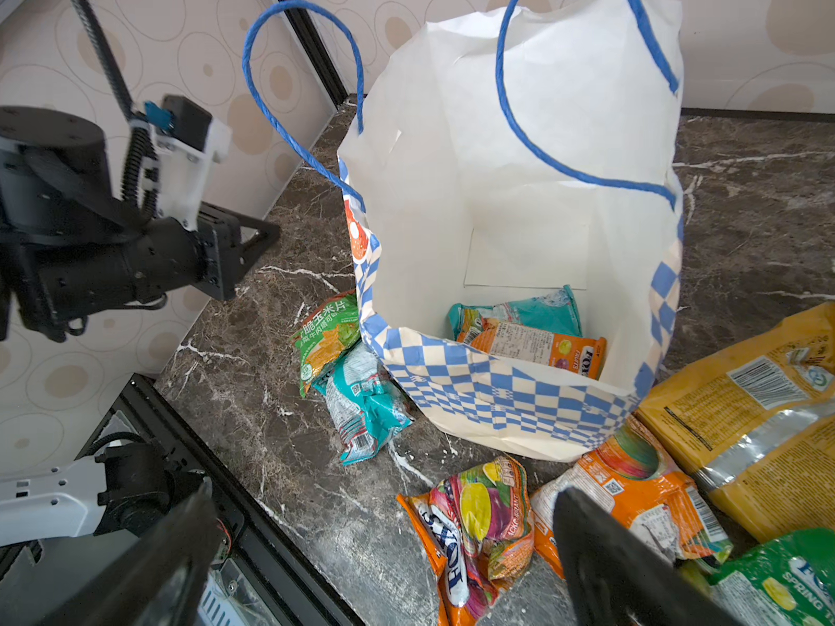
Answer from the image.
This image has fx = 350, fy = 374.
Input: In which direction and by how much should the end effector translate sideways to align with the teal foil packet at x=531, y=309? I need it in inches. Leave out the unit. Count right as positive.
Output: 6.8
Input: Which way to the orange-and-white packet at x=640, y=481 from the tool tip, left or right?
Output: right
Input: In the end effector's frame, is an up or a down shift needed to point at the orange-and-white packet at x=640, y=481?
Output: down
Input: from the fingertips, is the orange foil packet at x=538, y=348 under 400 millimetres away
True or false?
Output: true
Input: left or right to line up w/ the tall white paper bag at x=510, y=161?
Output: right
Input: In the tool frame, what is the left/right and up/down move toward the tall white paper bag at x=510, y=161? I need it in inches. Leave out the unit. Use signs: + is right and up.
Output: 5.4, 2.0
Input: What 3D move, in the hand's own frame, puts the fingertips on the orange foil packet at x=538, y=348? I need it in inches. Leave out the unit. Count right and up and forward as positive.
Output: 6.3, -4.4, 10.0
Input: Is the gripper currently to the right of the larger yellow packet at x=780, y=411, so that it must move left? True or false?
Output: false
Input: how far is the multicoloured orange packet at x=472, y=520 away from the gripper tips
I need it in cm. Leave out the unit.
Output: 27.0
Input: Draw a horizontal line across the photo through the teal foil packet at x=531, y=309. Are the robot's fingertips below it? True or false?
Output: true
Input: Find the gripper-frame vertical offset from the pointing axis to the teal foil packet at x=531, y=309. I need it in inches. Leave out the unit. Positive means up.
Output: -3.9
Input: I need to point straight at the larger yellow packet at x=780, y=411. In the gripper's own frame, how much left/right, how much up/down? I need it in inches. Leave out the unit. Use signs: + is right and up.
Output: 13.0, -4.5
